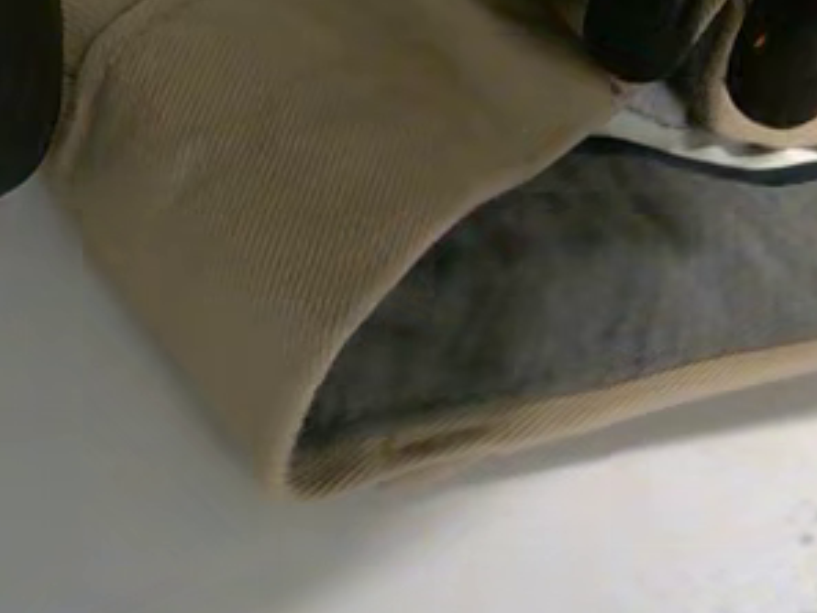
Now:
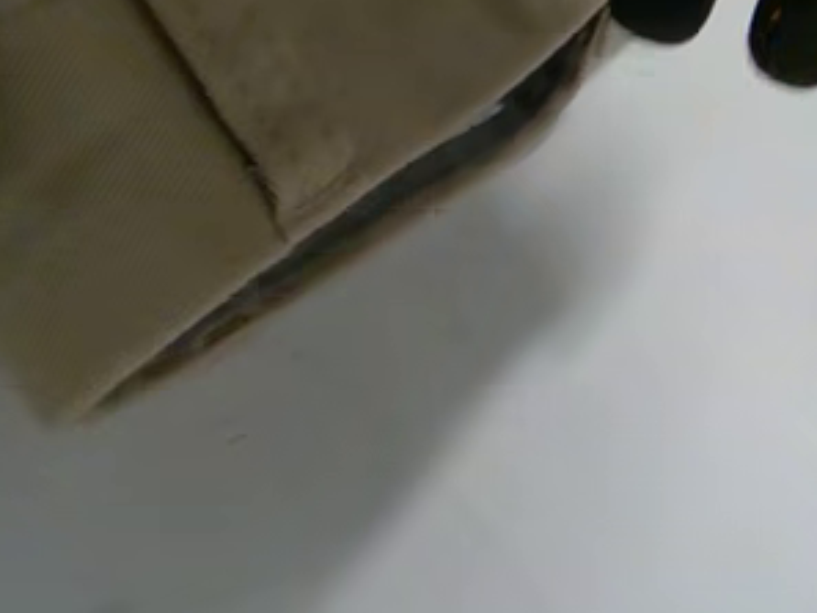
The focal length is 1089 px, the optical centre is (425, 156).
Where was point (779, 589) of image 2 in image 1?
out of view
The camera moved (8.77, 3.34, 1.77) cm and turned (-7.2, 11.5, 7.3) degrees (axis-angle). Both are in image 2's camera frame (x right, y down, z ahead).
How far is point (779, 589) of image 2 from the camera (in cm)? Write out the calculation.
In image 1: out of view, so can't triangulate
Estimated depth ≈ 18.0 cm
